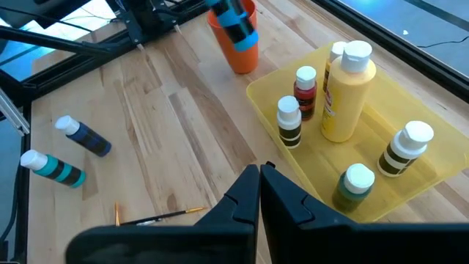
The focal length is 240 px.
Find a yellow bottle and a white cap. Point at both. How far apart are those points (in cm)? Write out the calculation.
Yellow bottle: at (352, 74), depth ≈ 25.8 cm
White cap: at (357, 50), depth ≈ 24.5 cm
Offset across the image ≈ 2.2 cm
Depth offset = 25.8 - 24.5 = 1.3 cm
Total distance = sqrt(offset across the image^2 + depth offset^2) = sqrt(2.2^2 + 1.3^2) = 2.6 cm
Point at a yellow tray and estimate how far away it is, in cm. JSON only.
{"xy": [319, 160], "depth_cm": 36.4}
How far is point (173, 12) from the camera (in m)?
0.63
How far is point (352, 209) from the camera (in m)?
0.30
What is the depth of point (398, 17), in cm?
166.9
